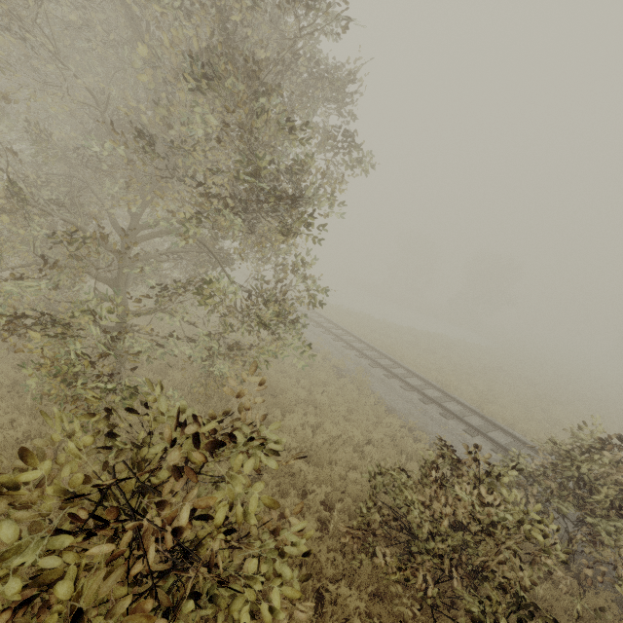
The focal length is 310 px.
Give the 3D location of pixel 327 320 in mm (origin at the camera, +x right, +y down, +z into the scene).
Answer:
(1063, 612, 20625)

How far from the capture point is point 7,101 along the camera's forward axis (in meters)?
5.28

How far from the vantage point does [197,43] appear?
445 centimetres

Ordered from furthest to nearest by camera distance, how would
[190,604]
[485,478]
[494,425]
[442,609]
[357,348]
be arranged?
[357,348], [494,425], [442,609], [485,478], [190,604]

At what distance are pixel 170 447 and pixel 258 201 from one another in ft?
12.2

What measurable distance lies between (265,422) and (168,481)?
7.13 metres

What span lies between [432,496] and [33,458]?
5347 millimetres

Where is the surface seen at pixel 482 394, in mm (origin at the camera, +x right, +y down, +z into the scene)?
(9058, 4413, 16516)

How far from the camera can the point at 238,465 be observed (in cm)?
277

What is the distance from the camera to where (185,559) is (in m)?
2.94

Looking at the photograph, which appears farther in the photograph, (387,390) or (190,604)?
(387,390)

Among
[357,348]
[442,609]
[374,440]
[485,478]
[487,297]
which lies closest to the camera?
[485,478]

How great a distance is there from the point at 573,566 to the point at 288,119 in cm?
1076

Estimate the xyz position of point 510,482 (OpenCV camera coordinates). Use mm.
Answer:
(4761, 4085, 7449)

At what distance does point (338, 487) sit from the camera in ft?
23.7

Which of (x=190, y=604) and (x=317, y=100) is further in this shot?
(x=317, y=100)

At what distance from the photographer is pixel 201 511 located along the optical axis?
3.93m

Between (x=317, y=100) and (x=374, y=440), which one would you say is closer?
(x=317, y=100)

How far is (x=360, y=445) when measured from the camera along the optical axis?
9.08 meters

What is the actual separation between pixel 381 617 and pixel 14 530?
566 centimetres

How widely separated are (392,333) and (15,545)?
78.2 feet
